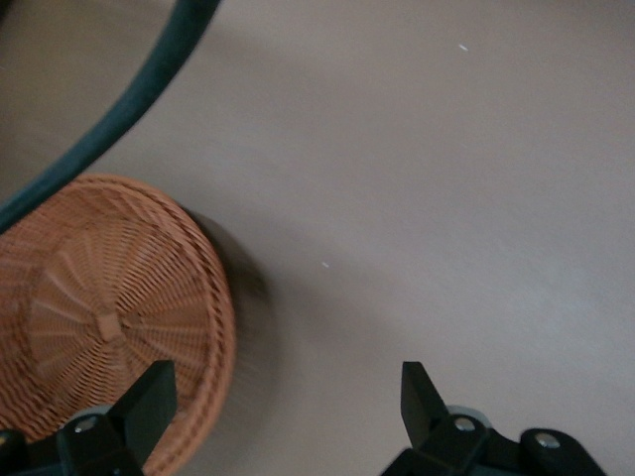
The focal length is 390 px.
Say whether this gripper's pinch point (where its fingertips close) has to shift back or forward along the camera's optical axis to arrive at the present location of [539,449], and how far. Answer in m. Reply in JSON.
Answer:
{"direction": "back", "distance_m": 0.071}

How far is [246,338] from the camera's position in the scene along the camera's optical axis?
1.221 feet

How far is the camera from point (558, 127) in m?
0.331

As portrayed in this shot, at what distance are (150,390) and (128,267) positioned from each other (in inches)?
11.56

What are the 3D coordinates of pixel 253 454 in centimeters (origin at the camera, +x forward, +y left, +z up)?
(36.3, 6.3, -20.1)

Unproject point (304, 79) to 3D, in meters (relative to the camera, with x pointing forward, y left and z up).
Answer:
(0.380, 0.016, 0.162)

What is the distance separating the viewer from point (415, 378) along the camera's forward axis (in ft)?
0.428

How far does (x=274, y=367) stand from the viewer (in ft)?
1.198

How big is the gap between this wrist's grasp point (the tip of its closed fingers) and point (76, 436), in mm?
82

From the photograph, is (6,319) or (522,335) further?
(6,319)

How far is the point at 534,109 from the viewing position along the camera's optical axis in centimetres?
33.6

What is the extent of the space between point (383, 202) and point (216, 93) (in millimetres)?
207

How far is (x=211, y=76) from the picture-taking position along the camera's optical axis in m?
0.399

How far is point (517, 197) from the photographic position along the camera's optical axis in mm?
334

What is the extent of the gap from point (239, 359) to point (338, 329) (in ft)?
0.334

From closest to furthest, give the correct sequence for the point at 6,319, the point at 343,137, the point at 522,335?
the point at 522,335 < the point at 343,137 < the point at 6,319

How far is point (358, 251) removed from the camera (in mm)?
357

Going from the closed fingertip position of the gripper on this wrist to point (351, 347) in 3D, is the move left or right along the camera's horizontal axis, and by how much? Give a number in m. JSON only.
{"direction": "right", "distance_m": 0.041}

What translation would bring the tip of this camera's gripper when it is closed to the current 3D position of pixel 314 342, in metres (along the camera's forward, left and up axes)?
(0.196, -0.006, -0.041)

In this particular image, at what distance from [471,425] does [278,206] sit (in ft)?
0.974

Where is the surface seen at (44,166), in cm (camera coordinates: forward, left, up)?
(43.1, 31.2, 8.7)

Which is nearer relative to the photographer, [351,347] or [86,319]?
[351,347]

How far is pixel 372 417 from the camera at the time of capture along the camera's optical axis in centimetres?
34.5

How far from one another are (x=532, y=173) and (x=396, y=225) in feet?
0.410

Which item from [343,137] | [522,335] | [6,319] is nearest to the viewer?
[522,335]

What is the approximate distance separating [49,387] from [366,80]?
0.446m

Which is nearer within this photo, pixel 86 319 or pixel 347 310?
pixel 347 310
